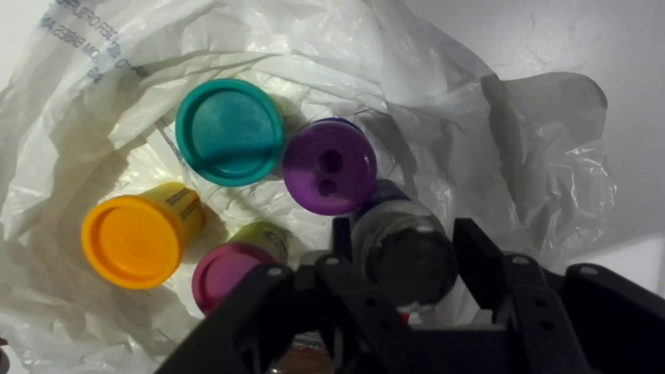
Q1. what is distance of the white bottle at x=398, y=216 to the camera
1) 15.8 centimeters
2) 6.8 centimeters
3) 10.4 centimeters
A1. 1)

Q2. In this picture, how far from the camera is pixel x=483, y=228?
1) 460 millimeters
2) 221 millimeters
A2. 2)

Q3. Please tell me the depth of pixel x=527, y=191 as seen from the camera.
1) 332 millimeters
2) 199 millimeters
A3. 2)

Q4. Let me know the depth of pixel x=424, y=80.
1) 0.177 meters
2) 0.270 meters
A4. 1)

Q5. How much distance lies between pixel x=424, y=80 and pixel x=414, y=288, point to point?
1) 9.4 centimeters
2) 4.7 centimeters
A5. 1)

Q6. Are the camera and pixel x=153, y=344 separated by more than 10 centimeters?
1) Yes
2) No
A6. 1)

